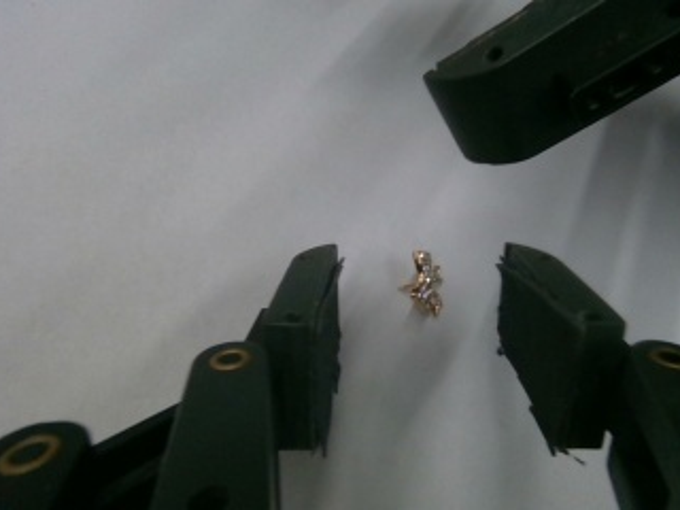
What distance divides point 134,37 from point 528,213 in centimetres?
14.4

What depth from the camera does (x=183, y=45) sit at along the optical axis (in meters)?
0.161

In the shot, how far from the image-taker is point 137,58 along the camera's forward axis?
0.156m

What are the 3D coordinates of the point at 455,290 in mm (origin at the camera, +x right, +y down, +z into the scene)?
(32, 10, 126)

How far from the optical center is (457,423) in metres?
0.109

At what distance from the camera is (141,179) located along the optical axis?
0.437ft

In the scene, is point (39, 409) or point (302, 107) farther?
point (302, 107)

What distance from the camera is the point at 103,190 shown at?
13.0 cm

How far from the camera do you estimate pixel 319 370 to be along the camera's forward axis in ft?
0.250

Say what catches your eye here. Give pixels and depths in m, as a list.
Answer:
- small gold trinket [426,283]: 0.125 m
- white table [115,139]: 0.139 m

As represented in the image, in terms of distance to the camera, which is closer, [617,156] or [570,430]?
[570,430]

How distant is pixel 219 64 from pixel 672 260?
0.161 metres

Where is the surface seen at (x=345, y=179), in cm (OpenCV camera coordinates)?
(0.2, -2.3, 14.0)

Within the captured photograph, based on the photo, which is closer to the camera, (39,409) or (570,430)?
(570,430)

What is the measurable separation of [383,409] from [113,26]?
0.508 feet

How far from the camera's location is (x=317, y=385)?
0.075m

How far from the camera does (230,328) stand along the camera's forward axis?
11.5 centimetres

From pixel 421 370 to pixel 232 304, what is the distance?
0.050m
